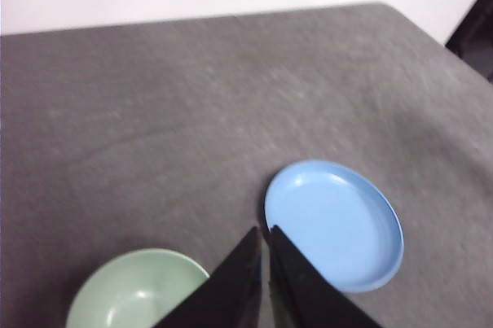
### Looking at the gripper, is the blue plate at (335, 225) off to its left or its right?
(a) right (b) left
a

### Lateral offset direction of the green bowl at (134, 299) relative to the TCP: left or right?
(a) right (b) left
b

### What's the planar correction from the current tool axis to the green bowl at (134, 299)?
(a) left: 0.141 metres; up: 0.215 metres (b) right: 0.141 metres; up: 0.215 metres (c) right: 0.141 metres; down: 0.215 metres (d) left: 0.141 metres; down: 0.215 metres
d

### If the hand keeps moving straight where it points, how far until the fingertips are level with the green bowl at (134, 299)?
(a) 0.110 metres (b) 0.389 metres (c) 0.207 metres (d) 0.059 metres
c

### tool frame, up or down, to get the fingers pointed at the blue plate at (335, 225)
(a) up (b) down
b

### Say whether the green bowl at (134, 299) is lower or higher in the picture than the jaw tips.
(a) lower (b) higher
a

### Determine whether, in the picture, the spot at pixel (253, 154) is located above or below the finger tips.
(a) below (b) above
b

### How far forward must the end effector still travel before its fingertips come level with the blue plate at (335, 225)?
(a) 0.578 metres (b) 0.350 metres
b

